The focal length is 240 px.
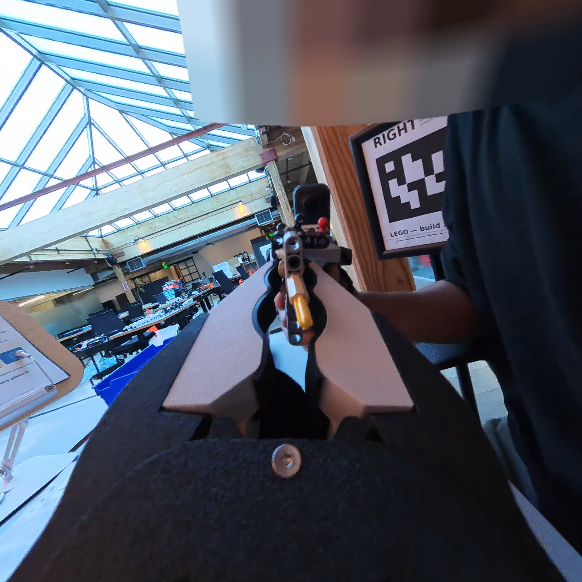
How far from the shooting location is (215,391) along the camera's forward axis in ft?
0.220

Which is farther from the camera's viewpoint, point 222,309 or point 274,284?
point 274,284

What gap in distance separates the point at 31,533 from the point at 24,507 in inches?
3.26

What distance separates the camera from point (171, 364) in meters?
0.075

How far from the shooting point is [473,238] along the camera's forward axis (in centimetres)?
29.2

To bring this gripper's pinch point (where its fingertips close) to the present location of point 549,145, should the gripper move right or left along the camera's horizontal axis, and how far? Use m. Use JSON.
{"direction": "right", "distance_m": 0.185}

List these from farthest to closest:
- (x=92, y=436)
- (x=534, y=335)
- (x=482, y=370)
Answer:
(x=482, y=370), (x=534, y=335), (x=92, y=436)

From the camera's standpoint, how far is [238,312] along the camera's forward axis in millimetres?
96

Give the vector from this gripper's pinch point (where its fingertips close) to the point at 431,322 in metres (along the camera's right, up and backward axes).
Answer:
(0.208, -0.061, -0.207)

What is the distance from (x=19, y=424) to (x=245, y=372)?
54.2 centimetres

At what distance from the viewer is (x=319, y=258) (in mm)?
192

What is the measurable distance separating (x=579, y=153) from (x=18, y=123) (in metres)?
7.612

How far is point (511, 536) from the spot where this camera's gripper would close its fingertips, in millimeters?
130

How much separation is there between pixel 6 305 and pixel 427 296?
73.9cm

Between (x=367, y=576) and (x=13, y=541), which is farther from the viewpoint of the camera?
(x=13, y=541)

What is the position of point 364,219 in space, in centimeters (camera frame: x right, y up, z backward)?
(23.6, 23.0, -77.9)

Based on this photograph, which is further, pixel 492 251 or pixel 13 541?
pixel 13 541

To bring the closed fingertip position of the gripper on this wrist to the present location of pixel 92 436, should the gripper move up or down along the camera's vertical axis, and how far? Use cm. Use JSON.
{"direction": "down", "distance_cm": 4.9}

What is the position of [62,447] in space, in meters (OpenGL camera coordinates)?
(-0.439, -0.301, -0.469)

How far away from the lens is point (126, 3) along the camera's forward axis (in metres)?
3.375

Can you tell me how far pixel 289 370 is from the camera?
0.458 metres

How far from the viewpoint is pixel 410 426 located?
0.195 ft

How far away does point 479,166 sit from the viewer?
0.839 ft

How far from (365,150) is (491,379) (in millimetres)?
1331

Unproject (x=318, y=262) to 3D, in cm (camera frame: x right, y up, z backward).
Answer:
(2.2, 2.3, -19.4)

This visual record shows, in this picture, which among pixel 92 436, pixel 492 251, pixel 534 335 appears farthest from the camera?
pixel 492 251

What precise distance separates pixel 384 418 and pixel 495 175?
0.276 m
